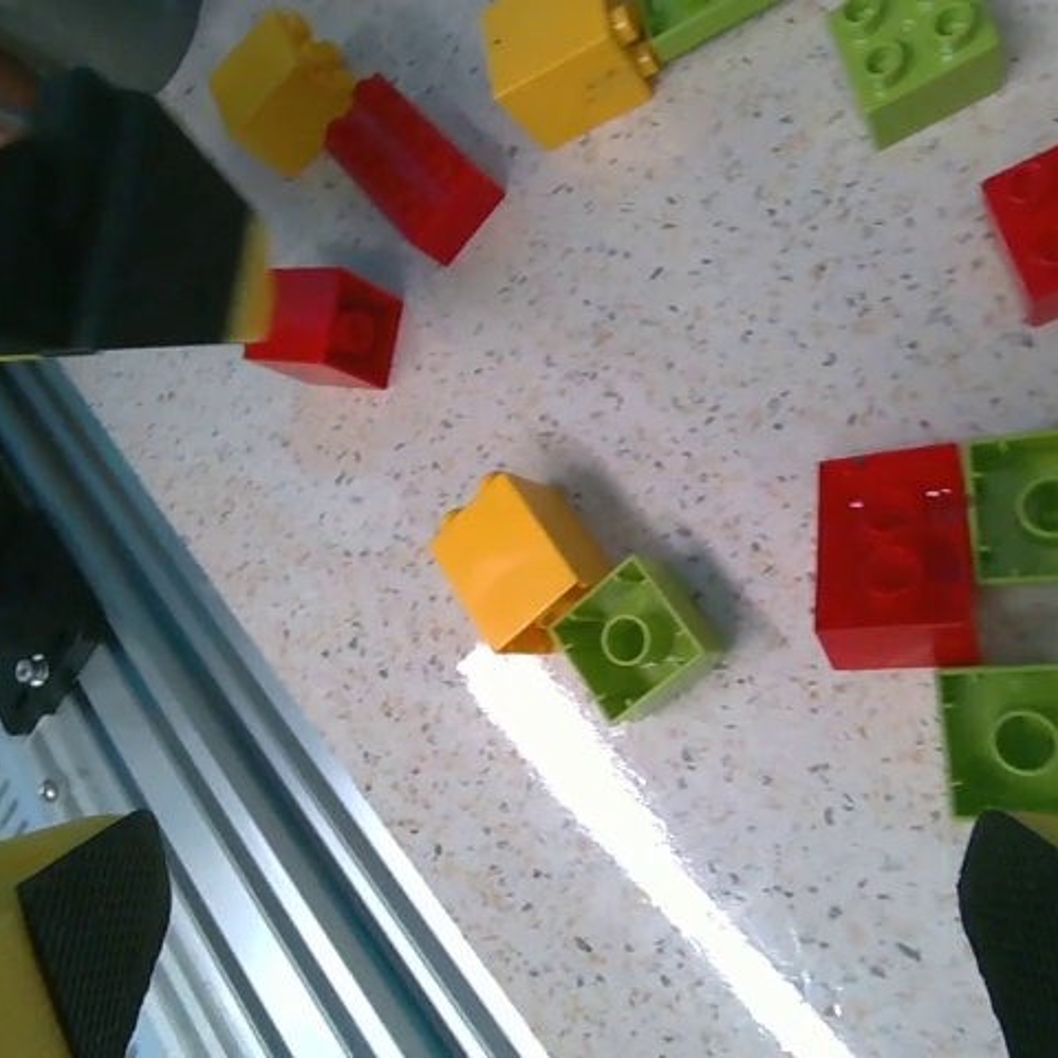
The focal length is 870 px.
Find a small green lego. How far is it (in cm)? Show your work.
Location: (638, 638)
Edge pixels: (597, 584), (672, 693)
Apparent size = √((672 − 597)² + (693 − 584)²) = 132 px
Real size ≈ 3.4 cm
Distance = focal length × real size / apparent size = 870 × 3.4 / 132 = 22.4 cm
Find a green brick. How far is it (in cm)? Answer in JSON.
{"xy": [1028, 732], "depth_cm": 17.6}
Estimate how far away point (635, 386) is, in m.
0.251
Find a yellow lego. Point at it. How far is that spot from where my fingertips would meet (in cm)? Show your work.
Where the fingertips would meet: pixel (562, 858), depth ≈ 9.3 cm
Yellow lego: pixel (519, 556), depth ≈ 22.7 cm
Forward = object depth − fingertip depth = 22.7 − 9.3 = 13.4 cm
Right of the fingertips ≈ -0.9 cm
Down from the fingertips ≈ -3.0 cm
Distance = √(forward² + right² + down²) = √(13.4² + (-0.9)² + (-3.0)²) = 13.8 cm
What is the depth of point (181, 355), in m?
0.354
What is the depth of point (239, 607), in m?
0.320
